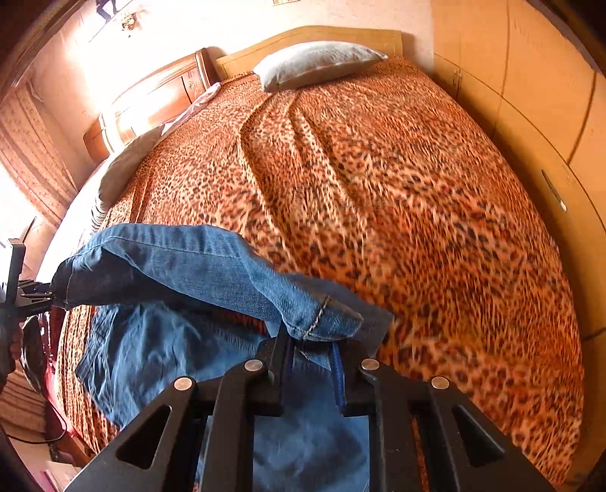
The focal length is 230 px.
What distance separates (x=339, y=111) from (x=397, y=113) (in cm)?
15.2

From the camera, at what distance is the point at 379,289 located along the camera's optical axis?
10.42 inches

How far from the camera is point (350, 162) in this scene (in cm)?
39.6

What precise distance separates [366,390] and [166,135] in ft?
3.601

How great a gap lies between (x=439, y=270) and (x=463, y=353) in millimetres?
109

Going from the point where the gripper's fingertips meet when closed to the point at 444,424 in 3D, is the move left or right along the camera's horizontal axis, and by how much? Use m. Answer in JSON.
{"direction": "right", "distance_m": 0.036}

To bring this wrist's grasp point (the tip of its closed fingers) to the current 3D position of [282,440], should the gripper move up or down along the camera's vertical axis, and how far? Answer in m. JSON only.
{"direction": "down", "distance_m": 0.160}

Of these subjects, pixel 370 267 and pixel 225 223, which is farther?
pixel 225 223

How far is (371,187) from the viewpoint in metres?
0.350

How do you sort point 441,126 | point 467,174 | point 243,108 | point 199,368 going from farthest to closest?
point 243,108 → point 441,126 → point 467,174 → point 199,368

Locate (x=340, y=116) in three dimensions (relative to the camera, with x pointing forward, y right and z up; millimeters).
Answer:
(503, 82, 360)

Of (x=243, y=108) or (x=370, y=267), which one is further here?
(x=243, y=108)

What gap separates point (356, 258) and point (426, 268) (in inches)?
3.62

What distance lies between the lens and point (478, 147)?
36.9 centimetres

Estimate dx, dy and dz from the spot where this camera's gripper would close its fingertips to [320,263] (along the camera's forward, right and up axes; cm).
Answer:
(17.3, 1.5, 3.1)

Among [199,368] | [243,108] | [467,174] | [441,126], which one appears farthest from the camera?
[243,108]

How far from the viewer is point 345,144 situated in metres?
0.424

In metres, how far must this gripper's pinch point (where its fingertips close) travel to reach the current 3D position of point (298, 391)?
0.136

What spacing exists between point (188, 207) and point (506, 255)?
58.2cm

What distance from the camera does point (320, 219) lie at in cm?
34.0

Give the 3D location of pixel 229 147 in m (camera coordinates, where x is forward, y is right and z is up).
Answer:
(0.524, -0.203, 0.287)

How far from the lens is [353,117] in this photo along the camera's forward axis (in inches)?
19.31

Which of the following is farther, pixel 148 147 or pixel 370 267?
pixel 148 147

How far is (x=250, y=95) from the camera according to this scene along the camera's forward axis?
0.776 meters

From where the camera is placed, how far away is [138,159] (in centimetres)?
65.9

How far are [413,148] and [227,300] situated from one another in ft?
1.439

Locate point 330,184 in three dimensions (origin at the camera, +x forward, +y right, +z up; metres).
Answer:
(0.373, 0.037, 0.125)
